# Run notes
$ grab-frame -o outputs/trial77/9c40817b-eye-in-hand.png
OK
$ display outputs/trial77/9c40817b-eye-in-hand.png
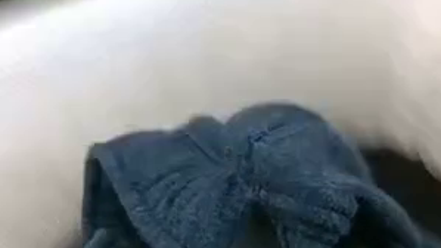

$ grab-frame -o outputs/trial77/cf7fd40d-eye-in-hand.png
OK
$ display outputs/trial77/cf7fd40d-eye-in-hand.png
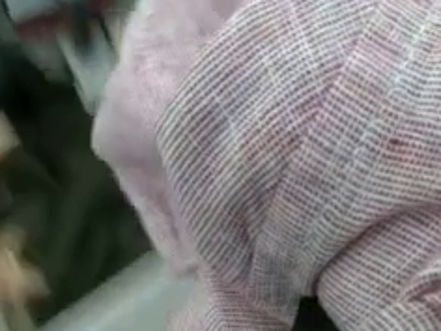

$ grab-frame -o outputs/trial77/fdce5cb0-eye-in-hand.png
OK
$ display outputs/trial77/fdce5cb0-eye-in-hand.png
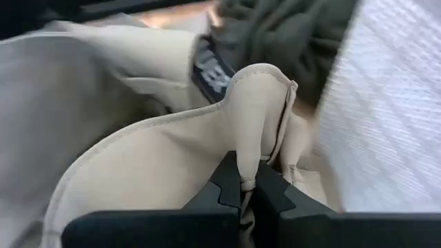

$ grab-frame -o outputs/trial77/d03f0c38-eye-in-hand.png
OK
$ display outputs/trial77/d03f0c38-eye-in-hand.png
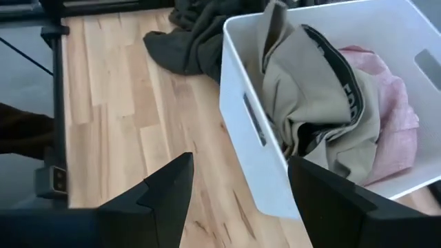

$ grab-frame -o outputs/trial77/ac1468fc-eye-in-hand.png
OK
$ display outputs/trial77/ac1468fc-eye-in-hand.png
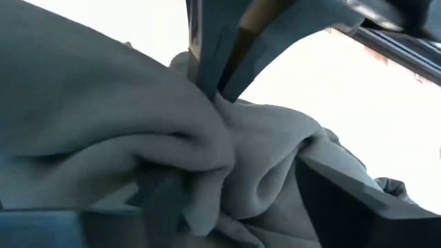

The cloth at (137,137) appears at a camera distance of 0.095 m.
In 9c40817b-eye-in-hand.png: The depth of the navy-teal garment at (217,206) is 0.100 m.
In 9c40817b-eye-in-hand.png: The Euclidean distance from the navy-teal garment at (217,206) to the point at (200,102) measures 0.186 m.
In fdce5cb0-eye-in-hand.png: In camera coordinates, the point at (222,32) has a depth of 0.340 m.
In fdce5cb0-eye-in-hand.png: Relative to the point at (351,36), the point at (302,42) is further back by 0.114 m.
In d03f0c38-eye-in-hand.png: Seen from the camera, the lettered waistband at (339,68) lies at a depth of 0.271 m.
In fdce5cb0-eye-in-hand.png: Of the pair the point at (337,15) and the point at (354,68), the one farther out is the point at (337,15).
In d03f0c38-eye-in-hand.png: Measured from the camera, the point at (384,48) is 0.400 m away.
